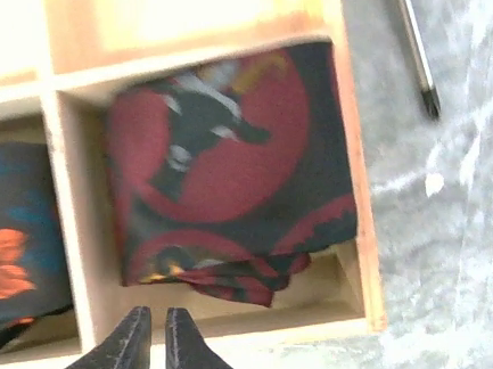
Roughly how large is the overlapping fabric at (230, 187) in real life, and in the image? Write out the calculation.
Physical size ≈ 9.0 cm
Opposite edges: (213, 63), (247, 301)
Size in pixels = sqrt((247 - 213)^2 + (301 - 63)^2) = 240 px
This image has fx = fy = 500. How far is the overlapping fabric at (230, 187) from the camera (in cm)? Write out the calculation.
Depth = focal length * physical size / size in pixels = 500 * 9.0 / 240 = 18.8 cm
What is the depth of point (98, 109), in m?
0.217
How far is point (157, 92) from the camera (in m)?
0.178
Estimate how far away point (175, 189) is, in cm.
18.3
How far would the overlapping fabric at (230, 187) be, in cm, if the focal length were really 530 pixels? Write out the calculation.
Depth = focal length * physical size / size in pixels = 530 * 9.0 / 240 = 19.9 cm
